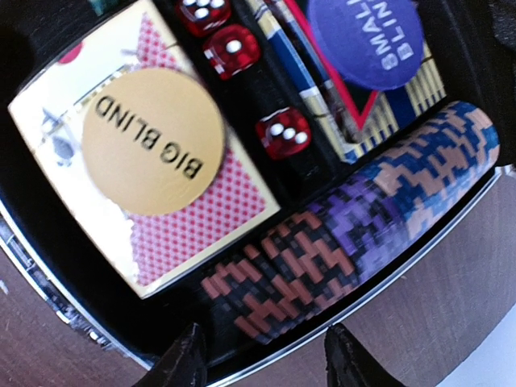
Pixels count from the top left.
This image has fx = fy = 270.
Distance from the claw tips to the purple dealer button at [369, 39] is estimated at 11 centimetres.
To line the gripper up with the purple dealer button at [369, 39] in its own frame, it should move 3 centimetres right and 10 centimetres up.
